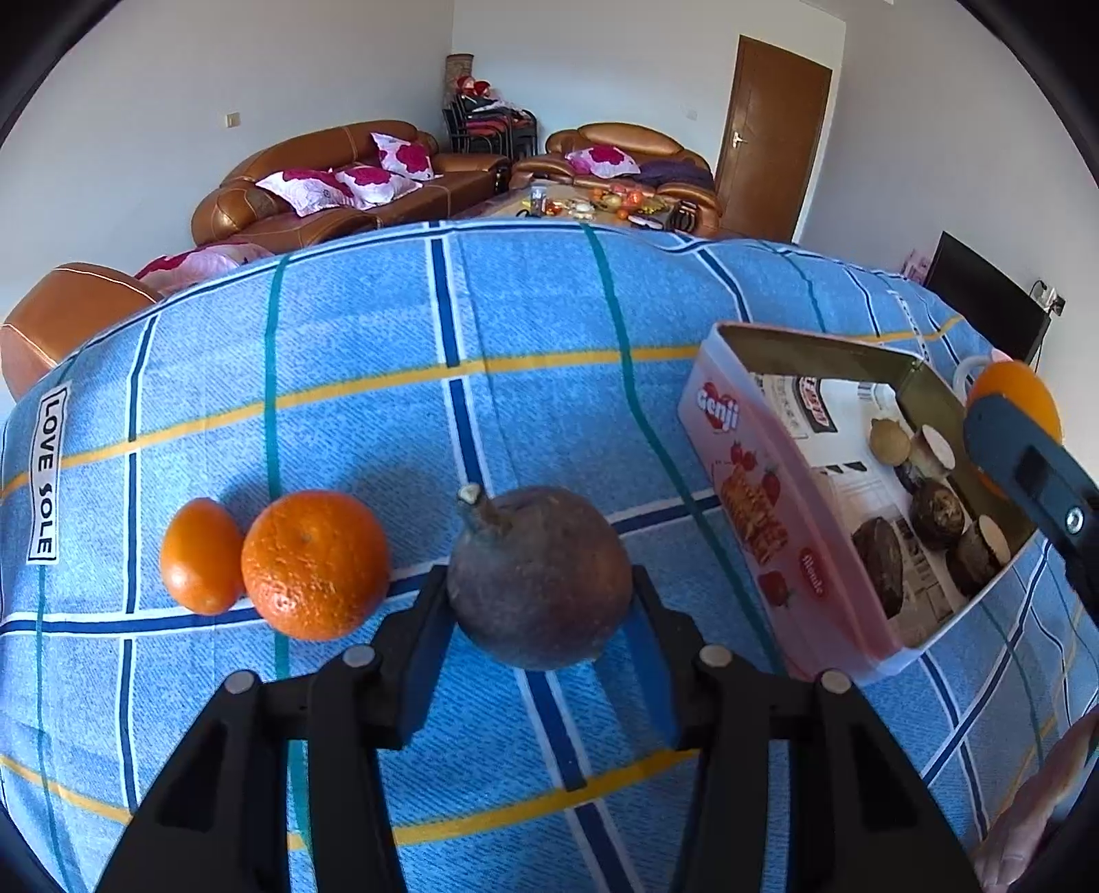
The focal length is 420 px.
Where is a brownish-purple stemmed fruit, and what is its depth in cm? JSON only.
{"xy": [540, 581], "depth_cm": 8.7}
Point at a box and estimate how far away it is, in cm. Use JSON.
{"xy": [825, 612], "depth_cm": 9.7}
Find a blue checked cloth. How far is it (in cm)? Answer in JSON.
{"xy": [395, 367], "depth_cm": 15.8}
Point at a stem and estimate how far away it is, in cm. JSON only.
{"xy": [479, 513], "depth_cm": 8.5}
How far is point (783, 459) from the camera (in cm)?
11.8
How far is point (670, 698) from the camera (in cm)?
6.7
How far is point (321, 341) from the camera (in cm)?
15.0
